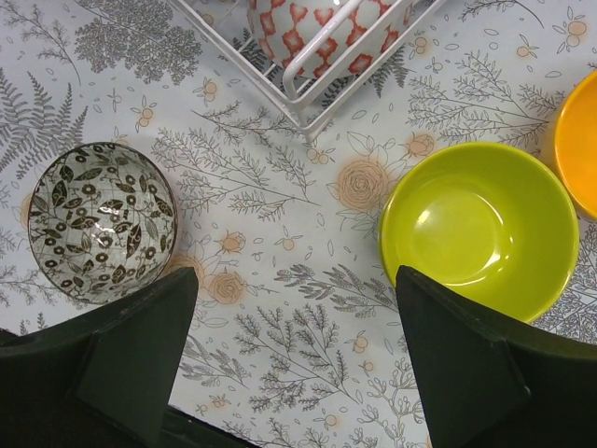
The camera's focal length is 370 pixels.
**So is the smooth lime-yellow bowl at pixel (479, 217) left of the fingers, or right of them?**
Right

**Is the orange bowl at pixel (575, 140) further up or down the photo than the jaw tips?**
Up

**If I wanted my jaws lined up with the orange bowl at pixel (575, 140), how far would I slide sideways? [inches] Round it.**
Right: 8 in

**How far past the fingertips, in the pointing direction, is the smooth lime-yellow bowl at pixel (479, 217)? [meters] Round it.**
0.09 m

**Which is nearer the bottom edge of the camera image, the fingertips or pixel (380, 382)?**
Pixel (380, 382)

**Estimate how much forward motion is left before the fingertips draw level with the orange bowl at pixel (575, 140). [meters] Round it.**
0.14 m

